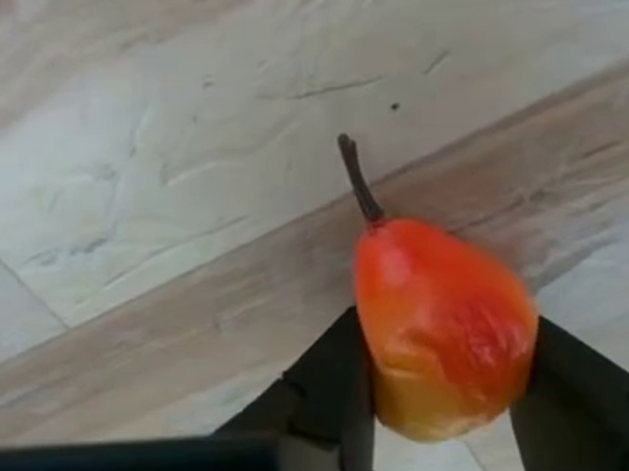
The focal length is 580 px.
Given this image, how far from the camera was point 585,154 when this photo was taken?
8.6 centimetres

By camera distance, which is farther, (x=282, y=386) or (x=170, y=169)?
(x=170, y=169)

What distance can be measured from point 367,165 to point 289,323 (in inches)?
1.43

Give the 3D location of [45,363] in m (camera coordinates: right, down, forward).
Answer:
(-0.055, 0.027, 0.127)

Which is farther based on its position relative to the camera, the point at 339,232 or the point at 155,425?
the point at 155,425

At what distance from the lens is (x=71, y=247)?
11.0 centimetres

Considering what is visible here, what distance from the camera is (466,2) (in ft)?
0.26

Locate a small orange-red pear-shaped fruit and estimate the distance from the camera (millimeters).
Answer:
(442, 328), 82 millimeters

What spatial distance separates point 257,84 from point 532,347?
0.06m

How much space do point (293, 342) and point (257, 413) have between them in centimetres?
4.7

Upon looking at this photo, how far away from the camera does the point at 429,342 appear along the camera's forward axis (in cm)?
8.2

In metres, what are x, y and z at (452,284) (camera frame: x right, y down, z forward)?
(0.021, 0.007, 0.084)

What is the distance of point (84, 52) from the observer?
9.1 cm

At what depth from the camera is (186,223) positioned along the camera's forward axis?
0.10 metres

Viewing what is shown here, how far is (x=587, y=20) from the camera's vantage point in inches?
3.02

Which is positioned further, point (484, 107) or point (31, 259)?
point (31, 259)

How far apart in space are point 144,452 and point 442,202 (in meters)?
0.07

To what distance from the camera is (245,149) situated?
9.5 cm
